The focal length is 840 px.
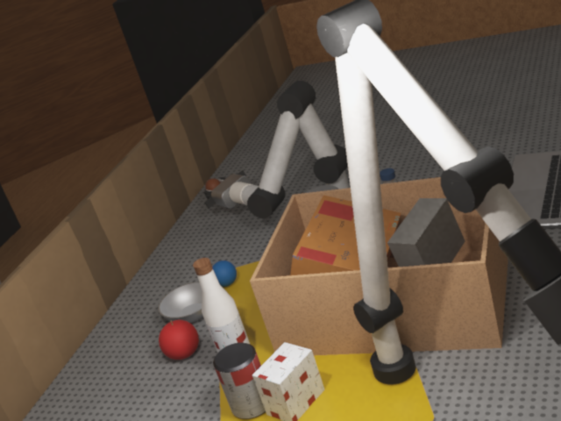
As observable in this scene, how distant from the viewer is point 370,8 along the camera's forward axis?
3.351 ft

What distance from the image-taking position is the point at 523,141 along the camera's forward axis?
1998mm

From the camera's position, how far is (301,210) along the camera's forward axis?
1.710 m

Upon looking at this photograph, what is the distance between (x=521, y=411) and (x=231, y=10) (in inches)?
75.99

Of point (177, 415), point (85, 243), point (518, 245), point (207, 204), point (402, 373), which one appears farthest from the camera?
point (207, 204)

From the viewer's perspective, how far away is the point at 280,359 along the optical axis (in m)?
1.381

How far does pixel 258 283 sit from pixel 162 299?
0.361 m

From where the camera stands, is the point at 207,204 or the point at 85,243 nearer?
the point at 85,243

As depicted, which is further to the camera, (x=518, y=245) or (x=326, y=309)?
(x=326, y=309)

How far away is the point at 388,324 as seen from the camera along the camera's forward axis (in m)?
1.345

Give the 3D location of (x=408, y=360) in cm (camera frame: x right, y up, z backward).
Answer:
(20.9, -24.4, -137.7)

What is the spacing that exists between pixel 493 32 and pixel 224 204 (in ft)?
3.957

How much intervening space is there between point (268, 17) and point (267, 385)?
5.655 ft

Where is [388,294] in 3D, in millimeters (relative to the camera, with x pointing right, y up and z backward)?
(169, -131, -1318)

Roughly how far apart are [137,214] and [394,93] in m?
1.142

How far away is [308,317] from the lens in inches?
57.75

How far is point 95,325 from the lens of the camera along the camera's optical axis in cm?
182.8

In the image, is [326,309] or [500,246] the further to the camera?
[326,309]

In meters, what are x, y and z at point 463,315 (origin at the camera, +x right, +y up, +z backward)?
(0.298, -0.171, -1.377)

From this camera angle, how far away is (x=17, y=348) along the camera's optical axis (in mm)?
1603

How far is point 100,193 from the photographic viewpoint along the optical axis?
1880mm

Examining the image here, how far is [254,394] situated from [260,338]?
0.725 ft

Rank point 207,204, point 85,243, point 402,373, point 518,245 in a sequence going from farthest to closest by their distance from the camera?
point 207,204 → point 85,243 → point 402,373 → point 518,245
